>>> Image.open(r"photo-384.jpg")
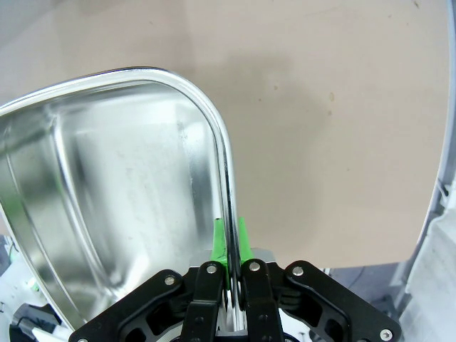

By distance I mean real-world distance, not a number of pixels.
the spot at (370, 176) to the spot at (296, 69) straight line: 0.193 m
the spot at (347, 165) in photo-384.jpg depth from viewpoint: 0.349 m
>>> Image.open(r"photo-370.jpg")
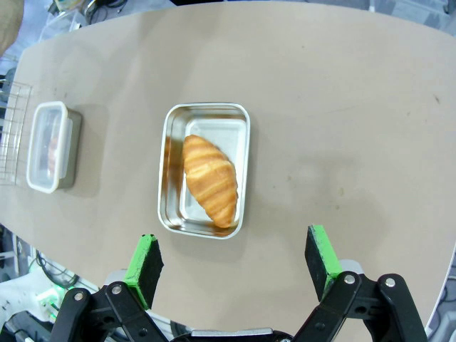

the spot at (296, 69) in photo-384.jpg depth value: 0.310 m
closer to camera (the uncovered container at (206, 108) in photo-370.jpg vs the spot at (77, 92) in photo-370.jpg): the uncovered container at (206, 108) in photo-370.jpg
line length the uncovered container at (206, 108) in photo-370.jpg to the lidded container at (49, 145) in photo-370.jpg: 0.420 m
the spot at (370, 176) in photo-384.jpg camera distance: 0.352 m
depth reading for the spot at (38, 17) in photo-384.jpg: 0.290 m
